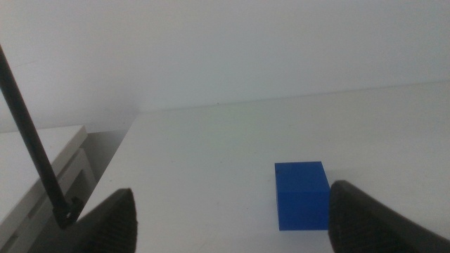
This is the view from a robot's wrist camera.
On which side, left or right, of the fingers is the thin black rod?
left
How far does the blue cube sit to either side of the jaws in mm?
right 73
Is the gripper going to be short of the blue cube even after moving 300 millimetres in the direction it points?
no
